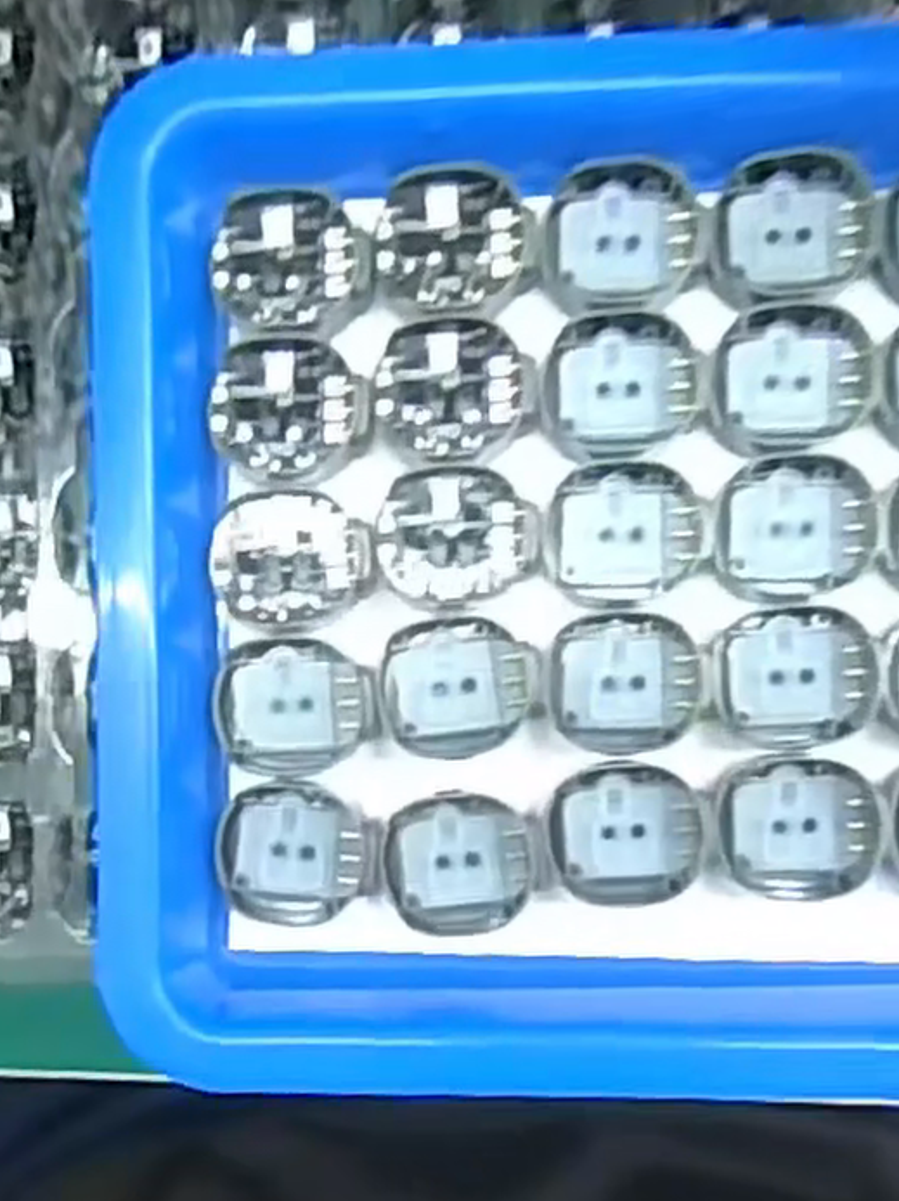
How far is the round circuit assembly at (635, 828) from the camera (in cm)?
22.2
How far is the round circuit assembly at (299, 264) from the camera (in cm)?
22.3
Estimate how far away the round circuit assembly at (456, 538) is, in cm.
22.2
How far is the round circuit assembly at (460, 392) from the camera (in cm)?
22.2
